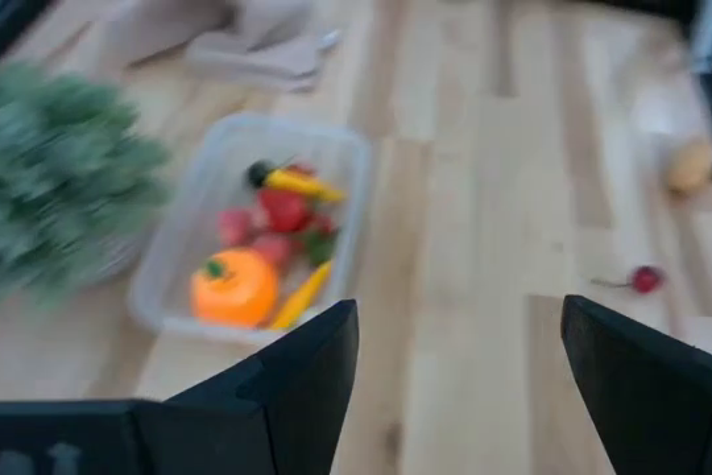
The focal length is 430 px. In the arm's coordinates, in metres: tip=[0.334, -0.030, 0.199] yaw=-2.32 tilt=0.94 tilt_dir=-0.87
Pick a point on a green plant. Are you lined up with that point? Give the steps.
Green plant: at (79, 191)
Spot straight below the gripper: (386, 442)
Offset right in the picture ≈ -0.183 m
Offset up in the picture ≈ 0.107 m
Picture right, in the arm's axes = (cos(yaw), sin(yaw)) = (cos(-2.32), sin(-2.32)) = (-0.681, -0.732)
Picture up, in the arm's axes = (-sin(yaw), cos(yaw)) = (0.732, -0.681)
Move = offset right * picture right + offset up * picture up = -0.183 * (-0.681, -0.732) + 0.107 * (0.732, -0.681) = (0.203, 0.061) m
Goal = tip + move = (0.334, -0.030) + (0.203, 0.061) = (0.537, 0.031) m
Distance to move = sqrt(0.203^2 + 0.061^2) = 0.212 m
Lined up (within 0.02 m)? 0.212 >= 0.02, so no
